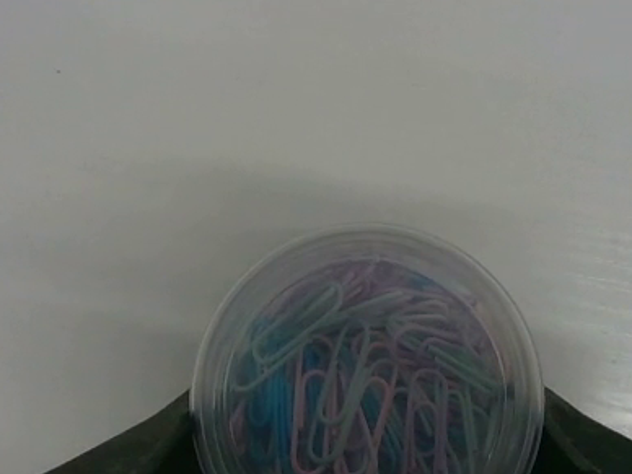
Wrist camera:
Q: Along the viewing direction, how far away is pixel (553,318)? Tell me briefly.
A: In this image, the depth of pixel (553,318) is roughly 15.0 cm.
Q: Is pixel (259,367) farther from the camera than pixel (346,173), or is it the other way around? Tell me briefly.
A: Of the two, pixel (259,367) and pixel (346,173), the farther is pixel (346,173).
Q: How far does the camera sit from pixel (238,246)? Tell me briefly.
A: Pixel (238,246) sits 17.2 cm from the camera.
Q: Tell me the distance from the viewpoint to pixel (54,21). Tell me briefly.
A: The depth of pixel (54,21) is 20.1 cm.
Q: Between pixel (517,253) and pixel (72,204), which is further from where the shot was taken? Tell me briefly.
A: Comparing how far pixel (72,204) and pixel (517,253) are from the camera, the farther is pixel (72,204).
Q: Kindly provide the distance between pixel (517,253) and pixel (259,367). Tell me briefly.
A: The distance separating pixel (517,253) and pixel (259,367) is roughly 7.5 cm.
